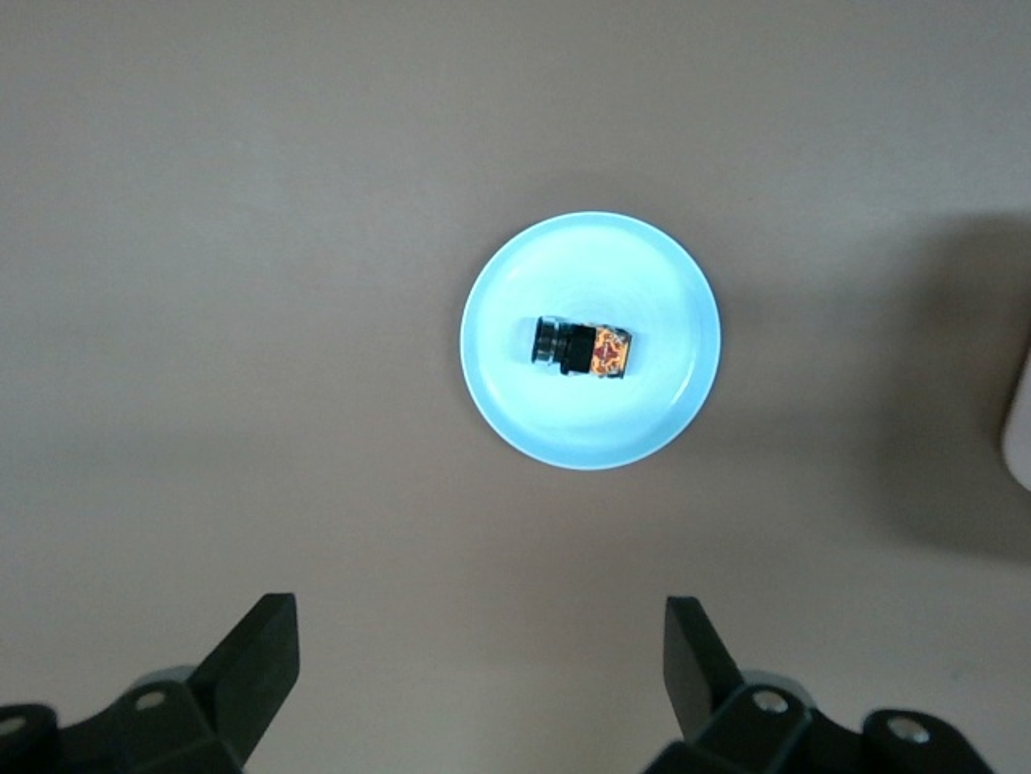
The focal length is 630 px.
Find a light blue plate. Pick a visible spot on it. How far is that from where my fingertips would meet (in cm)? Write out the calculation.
Where the fingertips would meet: pixel (481, 630), depth: about 16.4 cm
Light blue plate: pixel (582, 266), depth: about 44.9 cm
Forward = object depth - fingertip depth = 44.9 - 16.4 = 28.5 cm
Right of the fingertips: about 5.5 cm
Down from the fingertips: about -15.3 cm
Distance = sqrt(forward^2 + right^2 + down^2) = sqrt(28.5^2 + 5.5^2 + (-15.3)^2) = 32.8 cm
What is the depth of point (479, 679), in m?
0.532
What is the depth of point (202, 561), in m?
0.521
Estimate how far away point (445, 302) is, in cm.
46.8
